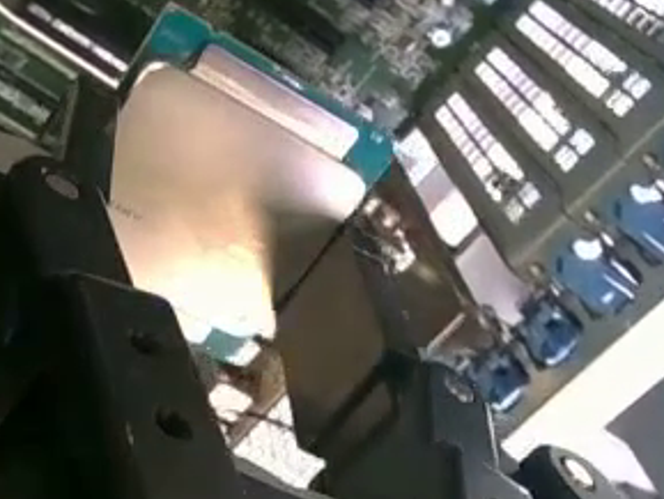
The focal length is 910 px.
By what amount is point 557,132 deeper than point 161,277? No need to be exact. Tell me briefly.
Estimated 13 cm.
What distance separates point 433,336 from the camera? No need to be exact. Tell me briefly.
It's about 27 cm away.
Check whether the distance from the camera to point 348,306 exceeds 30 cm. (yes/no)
no
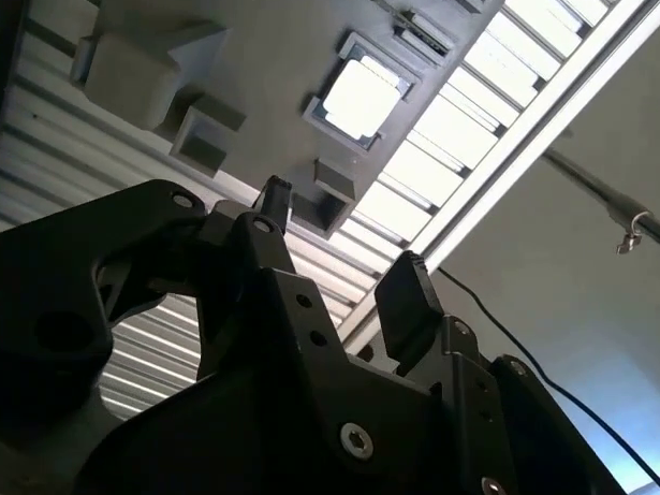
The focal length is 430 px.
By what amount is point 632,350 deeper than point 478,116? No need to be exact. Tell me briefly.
Estimated 132 cm.
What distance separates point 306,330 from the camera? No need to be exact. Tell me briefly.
It's about 8 cm away.
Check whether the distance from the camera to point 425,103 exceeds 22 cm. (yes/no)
yes
